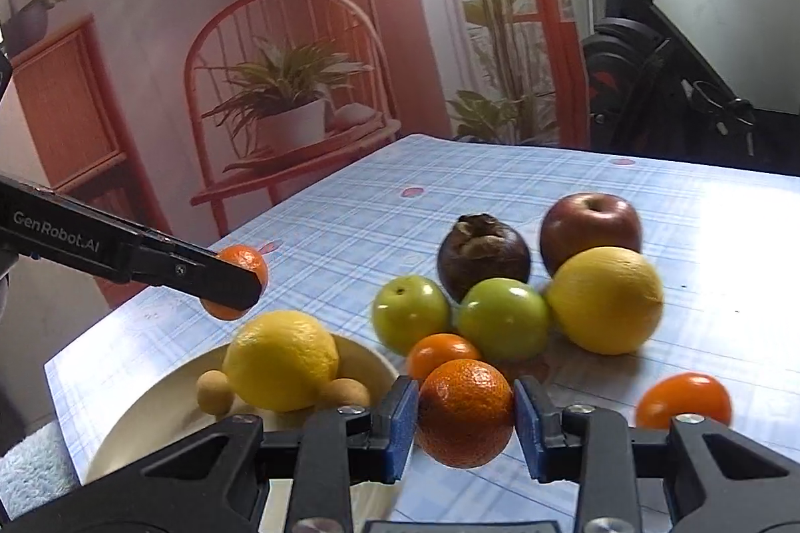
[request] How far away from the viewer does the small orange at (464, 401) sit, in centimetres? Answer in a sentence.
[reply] The z-distance from the camera to the small orange at (464, 401) is 13.6 centimetres.
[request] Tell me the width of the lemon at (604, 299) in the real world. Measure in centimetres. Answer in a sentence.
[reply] The width of the lemon at (604, 299) is 5.6 centimetres.
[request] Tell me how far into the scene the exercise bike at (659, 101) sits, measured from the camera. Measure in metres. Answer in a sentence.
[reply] The distance between the lens and the exercise bike at (659, 101) is 1.093 metres.
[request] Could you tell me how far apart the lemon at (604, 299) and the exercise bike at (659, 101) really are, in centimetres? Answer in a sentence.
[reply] The Euclidean distance from the lemon at (604, 299) to the exercise bike at (659, 101) measures 104.2 centimetres.
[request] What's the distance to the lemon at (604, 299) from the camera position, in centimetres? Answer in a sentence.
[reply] The depth of the lemon at (604, 299) is 23.2 centimetres.
